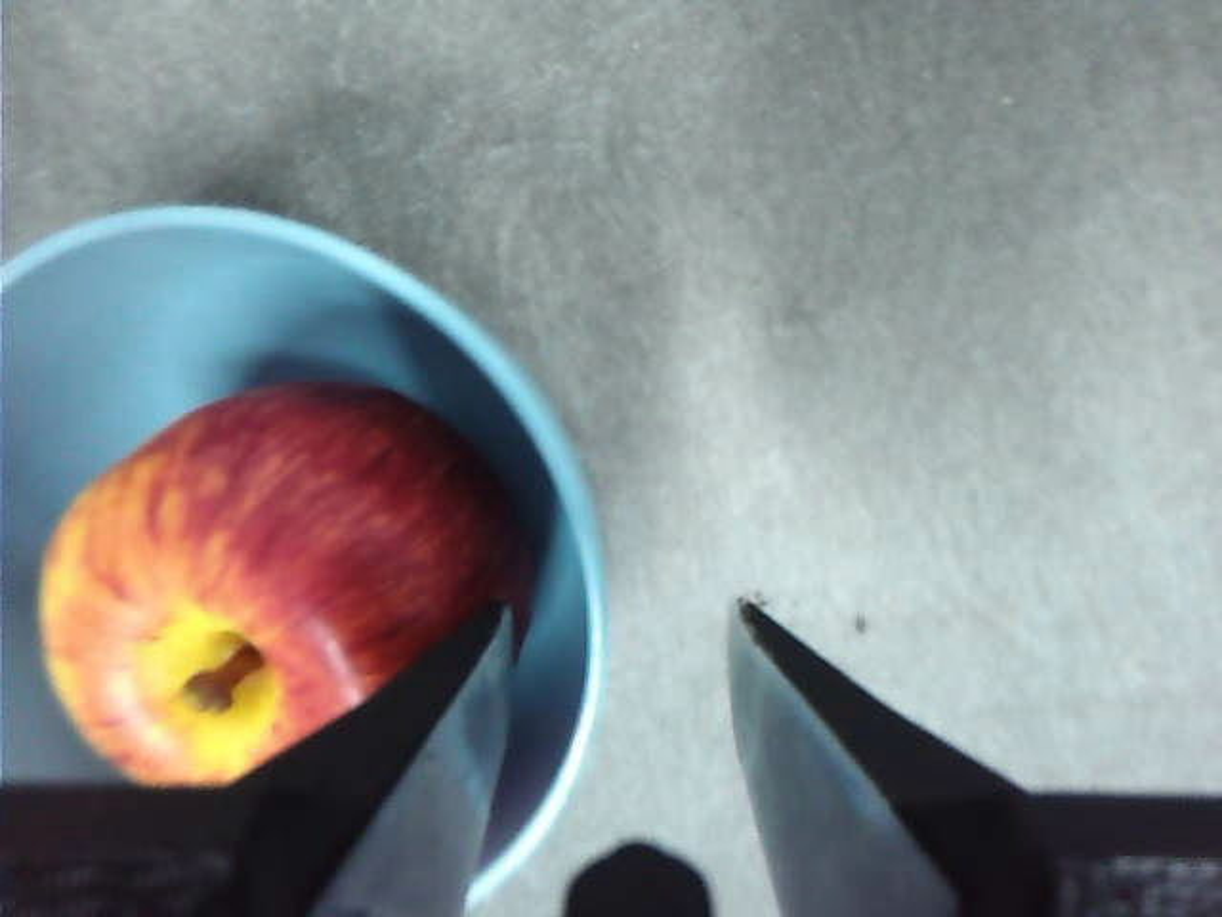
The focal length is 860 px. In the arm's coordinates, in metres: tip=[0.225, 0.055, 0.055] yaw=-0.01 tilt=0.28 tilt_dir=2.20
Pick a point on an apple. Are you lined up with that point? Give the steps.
Apple: pixel (268, 572)
Where the gripper would land: (625, 622)
Offset right in the image ~ -0.046 m
Offset up in the image ~ 0.012 m
Image right, in the arm's axes = (cos(yaw), sin(yaw)) = (cos(-0.01), sin(-0.01)) = (1.000, -0.010)
Image up, in the arm's axes = (-sin(yaw), cos(yaw)) = (0.010, 1.000)
Move = offset right * image right + offset up * image up = -0.046 * (1.000, -0.010) + 0.012 * (0.010, 1.000) = (-0.046, 0.012) m
Goal = tip + move = (0.225, 0.055) + (-0.046, 0.012) = (0.179, 0.067) m
Length of the move = sqrt((-0.046)**2 + 0.012**2) = 0.048 m
Lined up (within 0.02 m)? 0.048 >= 0.02, so no
